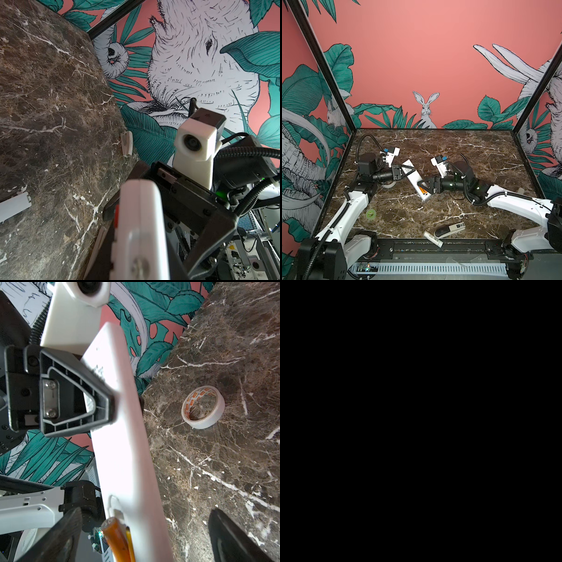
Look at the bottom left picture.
Sideways and up-down adjustment to point the claw at the batteries at <116, 539> in centimeters?
left 1.5 centimetres, then down 1.3 centimetres
